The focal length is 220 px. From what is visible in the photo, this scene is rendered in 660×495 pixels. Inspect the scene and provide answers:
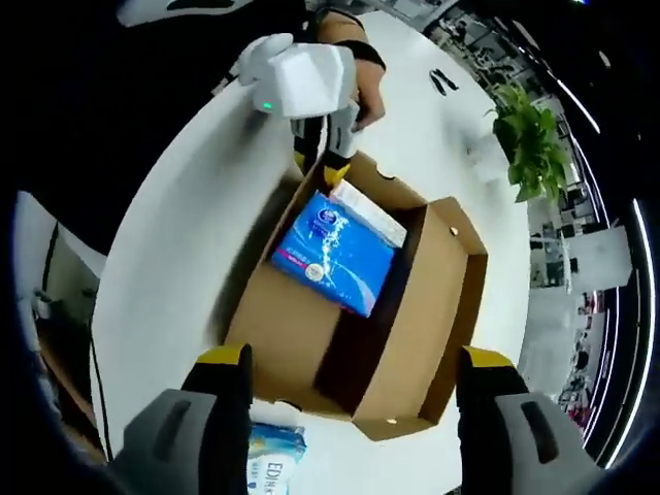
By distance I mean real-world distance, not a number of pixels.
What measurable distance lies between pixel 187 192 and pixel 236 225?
0.090m

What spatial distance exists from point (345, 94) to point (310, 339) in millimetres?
285

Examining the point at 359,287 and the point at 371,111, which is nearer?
the point at 371,111

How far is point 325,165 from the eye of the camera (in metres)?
0.247

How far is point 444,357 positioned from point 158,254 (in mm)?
440

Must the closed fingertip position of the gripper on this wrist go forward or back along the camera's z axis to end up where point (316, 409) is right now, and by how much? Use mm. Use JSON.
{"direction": "forward", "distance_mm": 52}

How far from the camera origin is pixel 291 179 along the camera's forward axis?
11.81 inches

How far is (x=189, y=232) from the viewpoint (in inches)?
8.91

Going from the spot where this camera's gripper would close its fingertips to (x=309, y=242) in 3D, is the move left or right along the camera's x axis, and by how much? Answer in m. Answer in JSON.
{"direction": "left", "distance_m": 0.049}

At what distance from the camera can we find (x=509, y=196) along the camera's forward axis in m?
0.699

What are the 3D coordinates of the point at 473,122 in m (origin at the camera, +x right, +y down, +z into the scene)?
(0.549, -0.551, 0.686)

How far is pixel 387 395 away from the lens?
0.224 meters

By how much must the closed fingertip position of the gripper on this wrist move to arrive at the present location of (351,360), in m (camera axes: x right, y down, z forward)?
(-0.003, 0.081, 0.121)

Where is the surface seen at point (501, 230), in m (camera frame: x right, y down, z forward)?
(0.521, -0.070, 0.587)

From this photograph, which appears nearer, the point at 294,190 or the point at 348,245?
the point at 348,245

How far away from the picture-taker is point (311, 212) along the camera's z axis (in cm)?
24.2

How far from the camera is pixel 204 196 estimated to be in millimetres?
241

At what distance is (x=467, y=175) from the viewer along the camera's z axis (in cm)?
53.1

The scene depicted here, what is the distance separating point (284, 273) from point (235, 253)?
0.069 m

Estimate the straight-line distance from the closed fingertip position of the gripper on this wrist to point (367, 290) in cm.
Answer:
13.1

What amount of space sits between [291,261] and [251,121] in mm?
249

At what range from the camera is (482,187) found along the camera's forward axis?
1.856ft

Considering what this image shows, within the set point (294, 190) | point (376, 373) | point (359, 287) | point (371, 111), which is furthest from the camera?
point (294, 190)

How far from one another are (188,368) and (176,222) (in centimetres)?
19.0

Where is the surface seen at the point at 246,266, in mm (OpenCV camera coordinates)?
(-123, 19, 256)

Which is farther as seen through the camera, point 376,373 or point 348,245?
point 348,245

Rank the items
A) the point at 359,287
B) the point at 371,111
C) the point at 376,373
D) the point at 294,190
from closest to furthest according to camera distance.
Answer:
the point at 371,111, the point at 376,373, the point at 359,287, the point at 294,190
